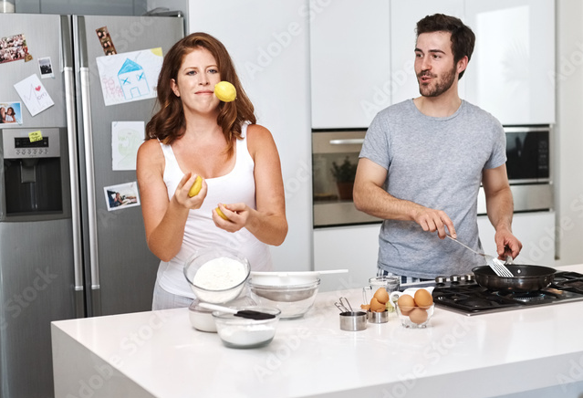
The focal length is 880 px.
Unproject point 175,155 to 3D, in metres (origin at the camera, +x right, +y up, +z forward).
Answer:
(-0.32, 0.12, 2.43)

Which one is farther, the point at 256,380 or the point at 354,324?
the point at 354,324

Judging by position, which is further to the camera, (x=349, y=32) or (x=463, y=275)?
(x=349, y=32)

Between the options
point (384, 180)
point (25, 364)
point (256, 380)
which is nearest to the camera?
point (256, 380)

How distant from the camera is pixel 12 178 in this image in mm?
3837

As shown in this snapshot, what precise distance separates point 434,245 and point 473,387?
1.15 metres

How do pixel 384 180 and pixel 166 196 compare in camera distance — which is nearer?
pixel 166 196

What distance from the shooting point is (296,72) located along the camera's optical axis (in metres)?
4.24

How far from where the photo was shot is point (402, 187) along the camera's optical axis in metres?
2.83

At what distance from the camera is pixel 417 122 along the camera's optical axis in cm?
284

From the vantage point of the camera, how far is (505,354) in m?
1.76

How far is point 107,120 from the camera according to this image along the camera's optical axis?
3929mm

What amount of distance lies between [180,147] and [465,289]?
2.93 feet

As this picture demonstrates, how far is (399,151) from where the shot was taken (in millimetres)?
2819

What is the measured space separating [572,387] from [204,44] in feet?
4.45

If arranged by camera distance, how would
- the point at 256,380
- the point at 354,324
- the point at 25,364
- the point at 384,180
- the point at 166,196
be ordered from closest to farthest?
1. the point at 256,380
2. the point at 354,324
3. the point at 166,196
4. the point at 384,180
5. the point at 25,364

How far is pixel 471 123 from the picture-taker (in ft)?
9.39

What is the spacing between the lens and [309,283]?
2.10 meters

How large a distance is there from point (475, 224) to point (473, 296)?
581 mm

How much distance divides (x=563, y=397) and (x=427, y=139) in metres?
0.95

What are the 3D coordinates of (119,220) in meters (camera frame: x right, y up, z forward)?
(-0.76, -0.10, 3.96)

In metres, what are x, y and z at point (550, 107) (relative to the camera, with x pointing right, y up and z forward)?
(1.44, 0.51, 4.81)

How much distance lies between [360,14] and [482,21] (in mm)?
717
